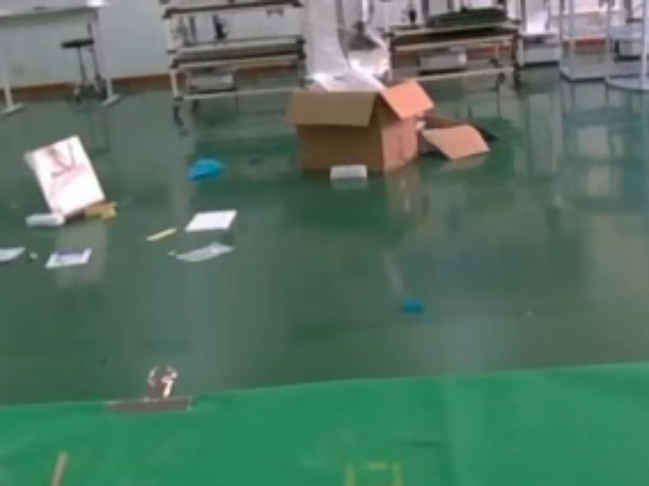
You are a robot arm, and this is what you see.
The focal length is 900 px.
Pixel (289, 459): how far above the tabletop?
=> It's 0.0 inches up.
